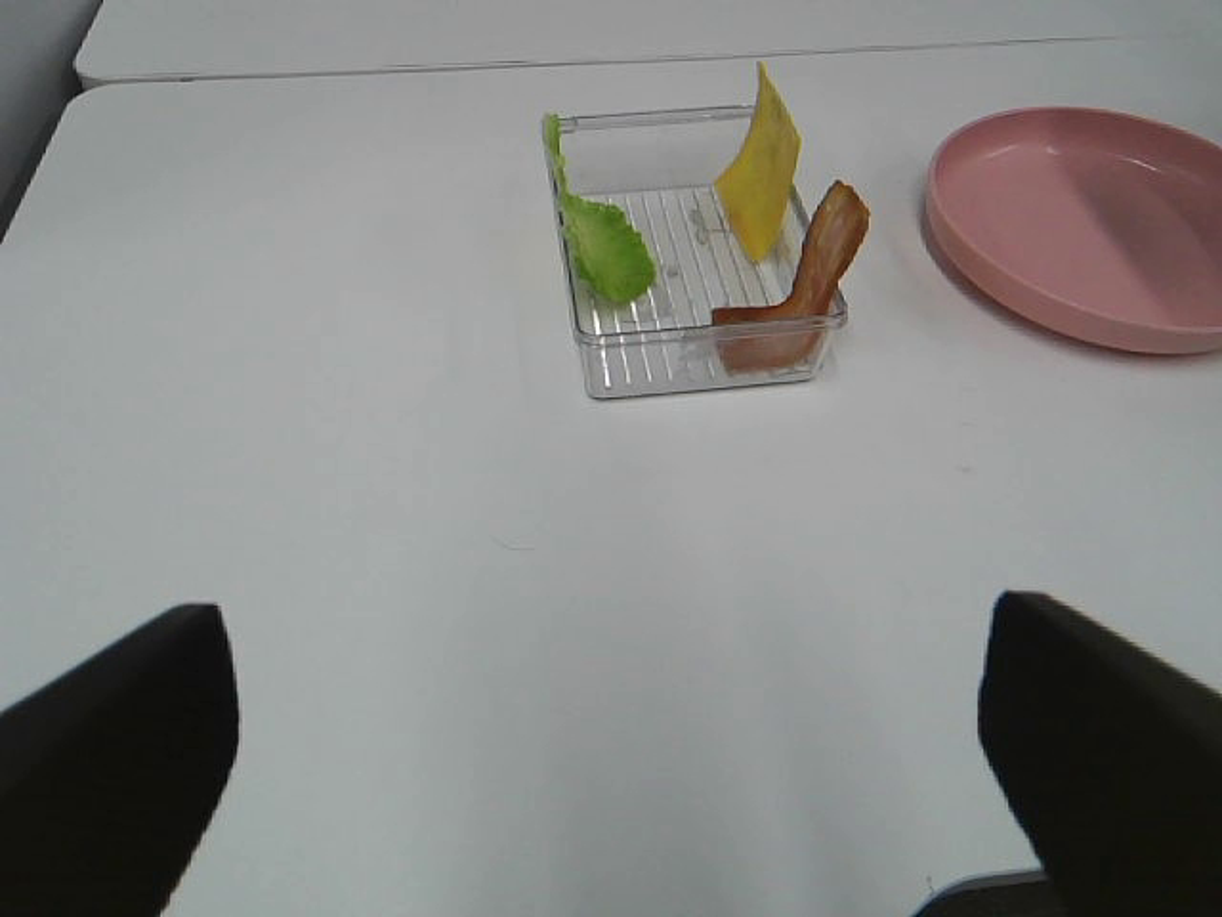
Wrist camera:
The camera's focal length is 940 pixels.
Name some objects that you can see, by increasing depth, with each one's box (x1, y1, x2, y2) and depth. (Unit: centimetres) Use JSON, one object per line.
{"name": "green lettuce leaf", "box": [544, 115, 657, 304], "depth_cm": 51.3}
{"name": "yellow cheese slice", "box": [714, 61, 802, 262], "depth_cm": 55.3}
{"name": "pink plate", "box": [926, 109, 1222, 353], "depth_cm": 56.8}
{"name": "clear plastic basket", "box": [544, 105, 848, 399], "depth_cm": 59.0}

